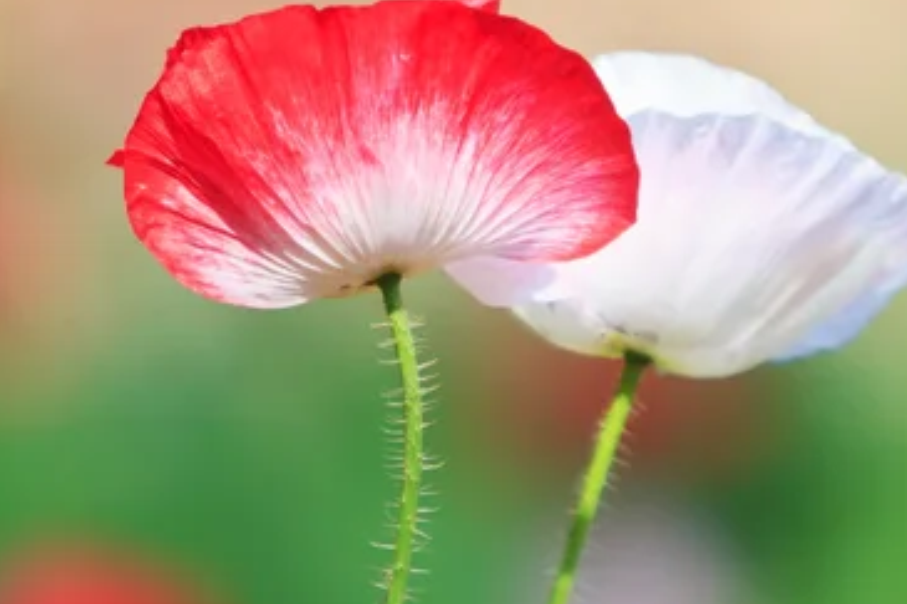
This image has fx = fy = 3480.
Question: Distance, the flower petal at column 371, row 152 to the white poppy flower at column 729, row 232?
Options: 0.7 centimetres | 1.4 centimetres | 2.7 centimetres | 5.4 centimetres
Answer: 5.4 centimetres

